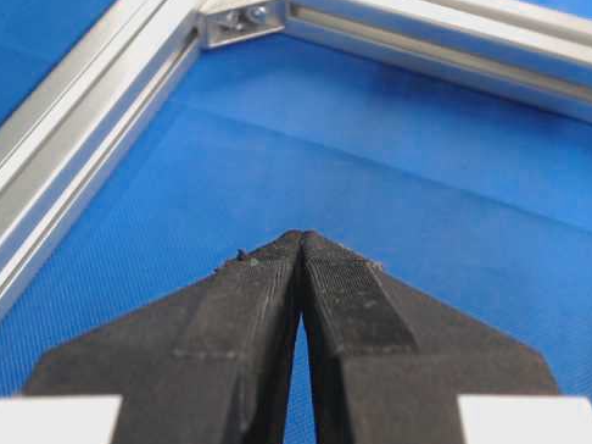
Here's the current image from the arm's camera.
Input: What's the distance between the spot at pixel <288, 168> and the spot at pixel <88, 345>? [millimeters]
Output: 225
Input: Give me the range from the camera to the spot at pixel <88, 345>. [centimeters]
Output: 7.6
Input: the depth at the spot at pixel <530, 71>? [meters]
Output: 0.326
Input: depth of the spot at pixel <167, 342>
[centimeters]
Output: 7.8
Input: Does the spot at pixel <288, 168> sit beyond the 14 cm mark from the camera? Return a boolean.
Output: True
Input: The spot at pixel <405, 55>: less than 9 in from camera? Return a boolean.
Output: False
